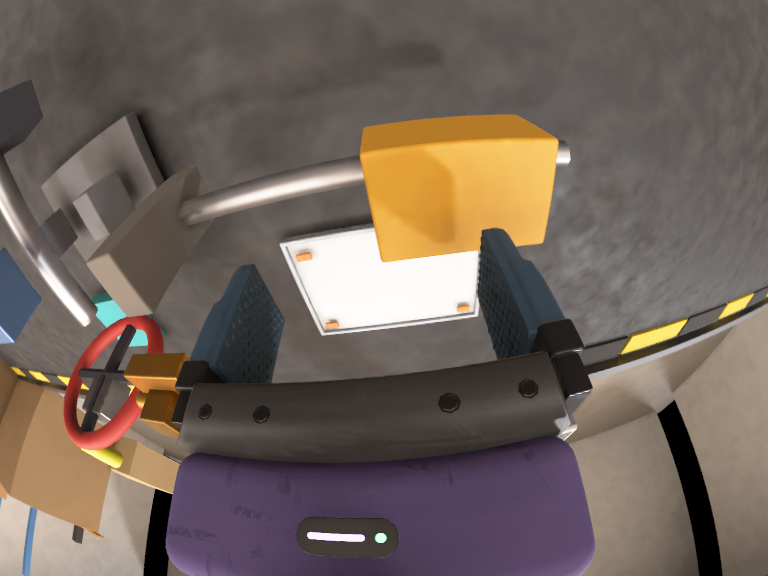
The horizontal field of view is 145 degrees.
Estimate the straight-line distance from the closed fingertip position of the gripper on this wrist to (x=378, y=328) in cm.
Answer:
29.7

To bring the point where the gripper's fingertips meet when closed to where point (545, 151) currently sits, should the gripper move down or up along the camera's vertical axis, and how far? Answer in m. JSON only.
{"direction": "up", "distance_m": 0.057}

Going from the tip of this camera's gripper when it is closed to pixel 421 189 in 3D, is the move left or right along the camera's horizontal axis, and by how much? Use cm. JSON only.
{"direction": "right", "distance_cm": 2.2}

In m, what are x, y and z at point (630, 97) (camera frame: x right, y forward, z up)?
(0.267, 0.204, 0.206)

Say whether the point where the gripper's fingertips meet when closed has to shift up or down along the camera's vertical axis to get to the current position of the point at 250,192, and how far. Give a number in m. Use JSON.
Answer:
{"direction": "up", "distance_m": 0.058}

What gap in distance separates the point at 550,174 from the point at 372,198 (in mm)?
85

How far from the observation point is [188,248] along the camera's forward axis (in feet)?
0.63

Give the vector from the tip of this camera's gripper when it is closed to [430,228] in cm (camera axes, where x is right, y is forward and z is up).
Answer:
(2.8, 1.0, 2.5)

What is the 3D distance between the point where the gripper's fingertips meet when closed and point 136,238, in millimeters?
147

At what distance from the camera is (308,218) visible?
1.031ft

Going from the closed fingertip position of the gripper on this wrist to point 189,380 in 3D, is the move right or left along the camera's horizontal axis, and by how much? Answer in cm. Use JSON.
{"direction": "left", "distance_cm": 5.6}

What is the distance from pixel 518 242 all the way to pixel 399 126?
0.09m

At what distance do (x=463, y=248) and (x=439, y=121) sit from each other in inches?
2.69

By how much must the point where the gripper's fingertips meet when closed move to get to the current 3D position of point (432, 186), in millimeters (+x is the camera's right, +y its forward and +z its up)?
(27, -5, 41)

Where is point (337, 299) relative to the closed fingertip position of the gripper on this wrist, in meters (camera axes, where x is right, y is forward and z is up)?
(-0.054, 0.256, -0.019)

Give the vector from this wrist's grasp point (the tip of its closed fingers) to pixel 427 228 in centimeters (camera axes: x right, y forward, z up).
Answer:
(2.7, 1.0, 2.5)

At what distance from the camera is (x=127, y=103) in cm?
19.3

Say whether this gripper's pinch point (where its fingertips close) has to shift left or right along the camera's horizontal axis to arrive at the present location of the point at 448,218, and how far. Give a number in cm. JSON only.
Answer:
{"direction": "right", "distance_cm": 3.6}

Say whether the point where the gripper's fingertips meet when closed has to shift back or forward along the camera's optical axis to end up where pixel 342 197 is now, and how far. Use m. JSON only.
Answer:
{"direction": "forward", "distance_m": 0.168}

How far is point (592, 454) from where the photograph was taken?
14.199ft
